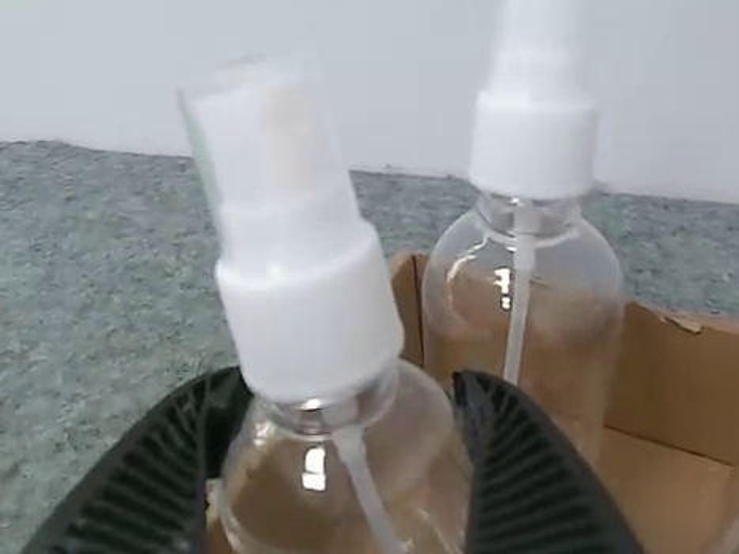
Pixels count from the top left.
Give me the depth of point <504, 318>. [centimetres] 14.8 centimetres
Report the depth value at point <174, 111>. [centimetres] 39.2 centimetres
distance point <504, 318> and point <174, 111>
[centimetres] 29.6 centimetres
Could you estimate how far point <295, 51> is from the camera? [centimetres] 35.3 centimetres
